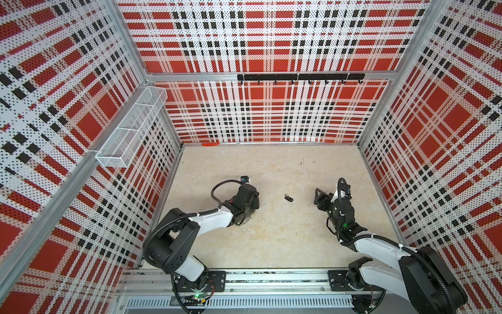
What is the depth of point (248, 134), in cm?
126.3
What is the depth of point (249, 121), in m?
1.180
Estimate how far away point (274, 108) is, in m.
1.103
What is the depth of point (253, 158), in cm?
117.3
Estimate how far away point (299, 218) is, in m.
0.928
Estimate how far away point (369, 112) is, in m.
1.106
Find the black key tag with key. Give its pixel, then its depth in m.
(287, 197), 0.989 m
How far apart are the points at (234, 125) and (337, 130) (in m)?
0.656
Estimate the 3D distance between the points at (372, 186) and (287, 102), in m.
0.653
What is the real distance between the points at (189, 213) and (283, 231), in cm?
49.8
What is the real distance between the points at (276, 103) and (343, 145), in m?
0.547
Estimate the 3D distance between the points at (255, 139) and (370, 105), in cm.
71.0
